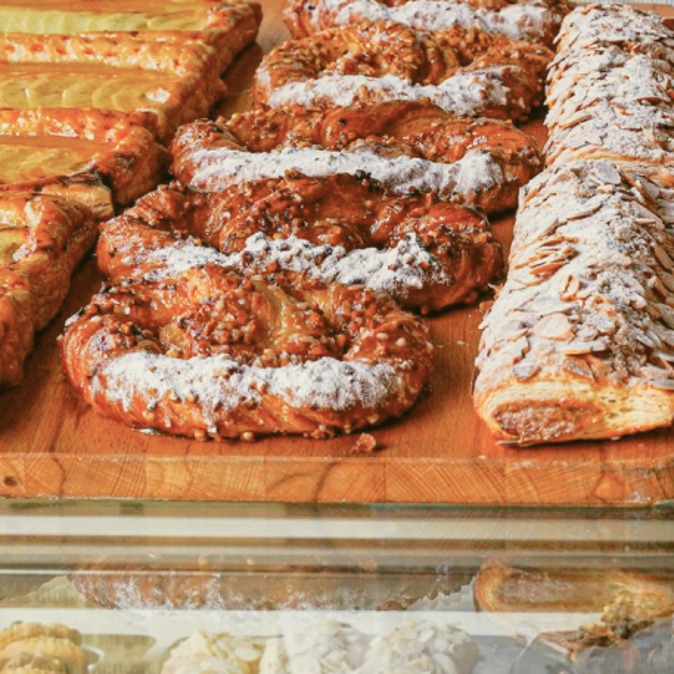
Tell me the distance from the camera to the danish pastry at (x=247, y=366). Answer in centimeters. Depth: 88.2 centimeters.
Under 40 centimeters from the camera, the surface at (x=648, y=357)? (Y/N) N
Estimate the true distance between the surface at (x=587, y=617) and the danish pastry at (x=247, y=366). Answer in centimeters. About 19.2 centimeters, straight-line.
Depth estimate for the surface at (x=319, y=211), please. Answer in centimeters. 97.6 centimeters from the camera.
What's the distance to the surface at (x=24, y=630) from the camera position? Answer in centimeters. About 75.1 centimeters.
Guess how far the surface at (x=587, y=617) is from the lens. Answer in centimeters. Roughly 76.1 centimeters from the viewpoint.
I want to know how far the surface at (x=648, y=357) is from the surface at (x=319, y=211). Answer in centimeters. Best guess: 17.3 centimeters.
